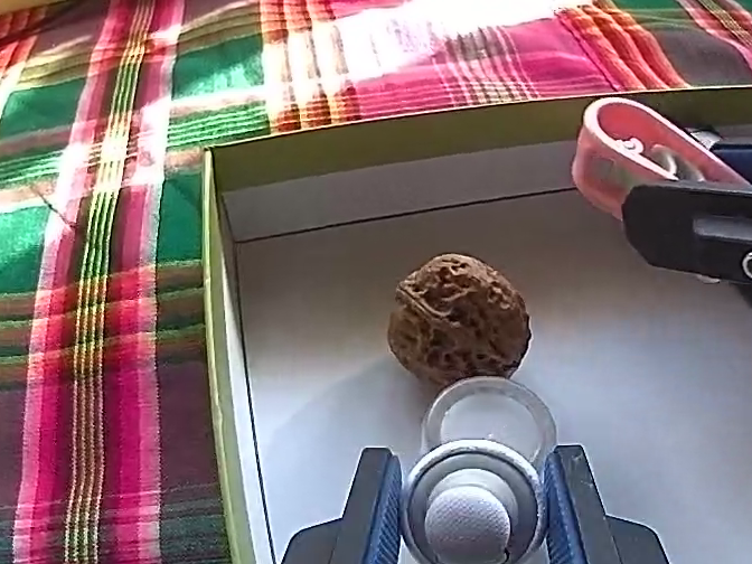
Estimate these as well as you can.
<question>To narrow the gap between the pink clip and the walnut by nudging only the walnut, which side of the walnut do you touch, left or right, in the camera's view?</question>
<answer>left</answer>
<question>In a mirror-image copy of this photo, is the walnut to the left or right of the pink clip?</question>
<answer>right</answer>
